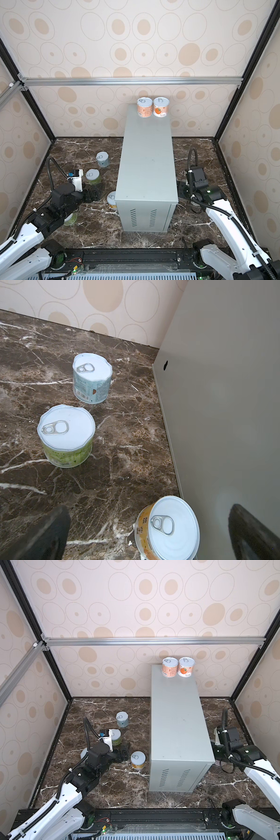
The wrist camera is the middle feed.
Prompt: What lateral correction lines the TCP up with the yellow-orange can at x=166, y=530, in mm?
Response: Right: 25 millimetres

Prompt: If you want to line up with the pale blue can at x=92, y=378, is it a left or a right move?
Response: Left

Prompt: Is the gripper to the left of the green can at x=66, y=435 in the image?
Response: Nope

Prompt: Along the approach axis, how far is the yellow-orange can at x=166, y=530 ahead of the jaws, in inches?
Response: About 2.6 inches

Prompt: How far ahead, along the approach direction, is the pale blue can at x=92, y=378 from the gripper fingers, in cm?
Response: About 24.1 centimetres

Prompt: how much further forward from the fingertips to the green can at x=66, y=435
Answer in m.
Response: About 0.137 metres

